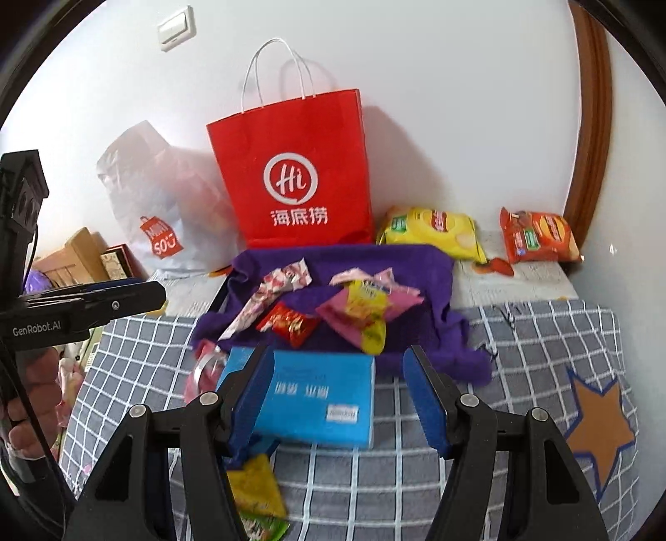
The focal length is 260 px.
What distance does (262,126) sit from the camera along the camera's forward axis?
0.294 m

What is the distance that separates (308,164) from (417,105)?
0.714 ft

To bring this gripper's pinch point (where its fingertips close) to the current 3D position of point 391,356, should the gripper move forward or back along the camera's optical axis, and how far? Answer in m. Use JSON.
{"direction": "forward", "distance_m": 0.124}

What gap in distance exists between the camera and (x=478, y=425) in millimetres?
60

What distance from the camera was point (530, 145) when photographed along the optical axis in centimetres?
33.1

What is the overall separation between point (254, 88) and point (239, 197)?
0.205 m

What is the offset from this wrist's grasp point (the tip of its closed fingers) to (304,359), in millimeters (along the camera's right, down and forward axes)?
(-34, 36, 107)

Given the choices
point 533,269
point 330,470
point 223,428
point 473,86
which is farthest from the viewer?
point 533,269

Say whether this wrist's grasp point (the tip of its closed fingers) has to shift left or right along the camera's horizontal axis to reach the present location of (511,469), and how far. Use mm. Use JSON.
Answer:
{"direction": "right", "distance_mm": 57}

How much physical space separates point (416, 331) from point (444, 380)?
0.227 meters

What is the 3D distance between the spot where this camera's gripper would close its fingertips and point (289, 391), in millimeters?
113

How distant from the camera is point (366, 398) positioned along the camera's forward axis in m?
0.203

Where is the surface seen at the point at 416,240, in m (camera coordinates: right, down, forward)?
(0.126, -0.070, 0.400)

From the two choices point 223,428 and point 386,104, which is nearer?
point 223,428

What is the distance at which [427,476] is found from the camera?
18.2 cm

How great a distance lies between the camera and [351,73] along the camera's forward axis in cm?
31.4

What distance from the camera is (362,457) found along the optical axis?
0.209m

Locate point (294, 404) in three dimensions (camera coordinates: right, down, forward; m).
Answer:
(-0.038, 0.105, 0.204)

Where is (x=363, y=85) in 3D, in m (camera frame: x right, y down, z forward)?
(0.040, -0.326, 0.327)

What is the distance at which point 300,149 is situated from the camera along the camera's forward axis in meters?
0.316

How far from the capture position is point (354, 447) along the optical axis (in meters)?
0.217

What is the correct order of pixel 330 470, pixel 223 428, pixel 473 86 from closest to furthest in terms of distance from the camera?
pixel 223 428, pixel 330 470, pixel 473 86

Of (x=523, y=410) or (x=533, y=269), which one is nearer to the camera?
(x=523, y=410)

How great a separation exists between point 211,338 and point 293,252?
0.643 feet

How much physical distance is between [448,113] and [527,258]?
292mm

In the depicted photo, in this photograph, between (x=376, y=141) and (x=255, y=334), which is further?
(x=376, y=141)

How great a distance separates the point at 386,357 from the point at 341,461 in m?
0.118
